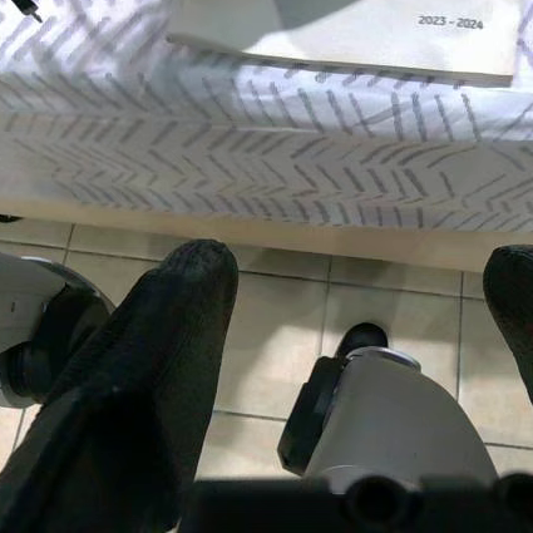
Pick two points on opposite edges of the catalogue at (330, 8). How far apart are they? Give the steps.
Real size ≈ 19.6 cm
Endpoints: (173, 8), (522, 8)
Apparent size = 522 - 173 = 349 px
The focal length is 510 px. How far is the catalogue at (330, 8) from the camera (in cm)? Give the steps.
Depth = focal length × real size / apparent size = 510 × 19.6 / 349 = 28.6 cm
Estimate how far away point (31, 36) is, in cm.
29.7
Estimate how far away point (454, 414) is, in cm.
24.6
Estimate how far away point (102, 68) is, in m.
0.31
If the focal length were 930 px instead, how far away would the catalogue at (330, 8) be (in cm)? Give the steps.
Depth = focal length × real size / apparent size = 930 × 19.6 / 349 = 52.2 cm
